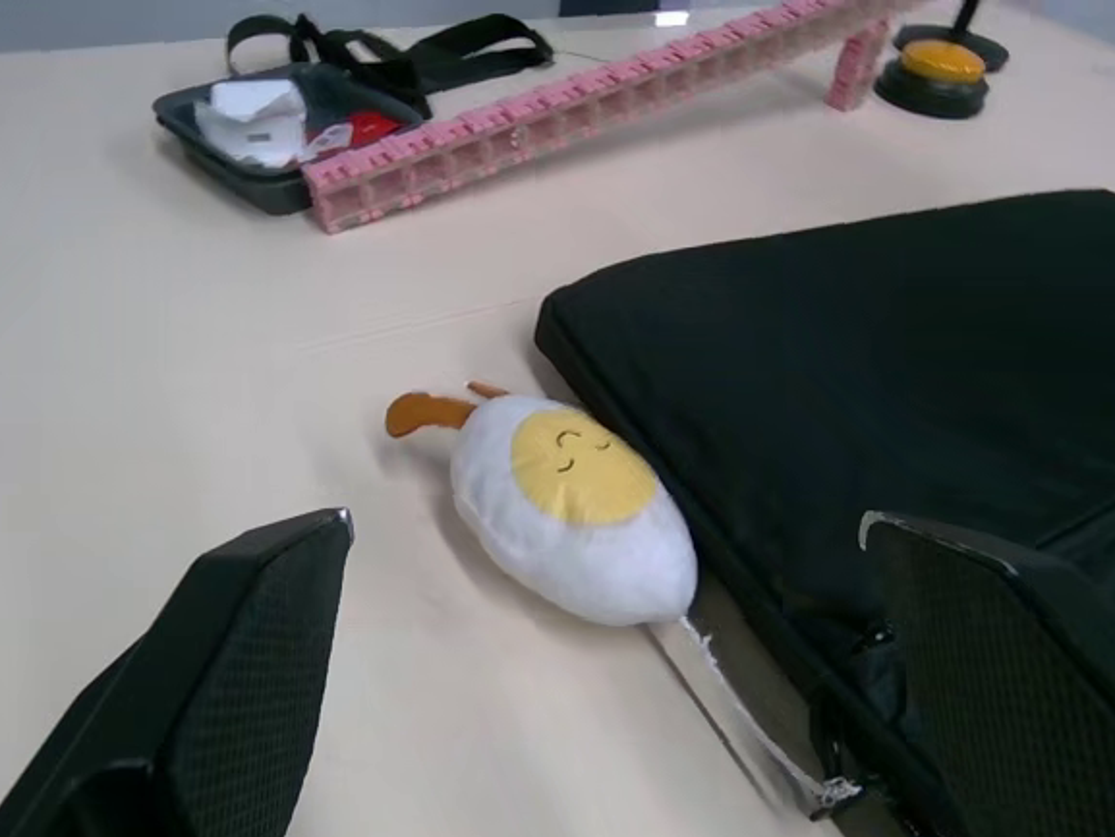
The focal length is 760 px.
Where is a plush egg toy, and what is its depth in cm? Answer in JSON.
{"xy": [559, 497], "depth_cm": 23.3}
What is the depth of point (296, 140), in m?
0.43
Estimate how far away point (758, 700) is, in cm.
22.9
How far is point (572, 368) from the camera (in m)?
0.31
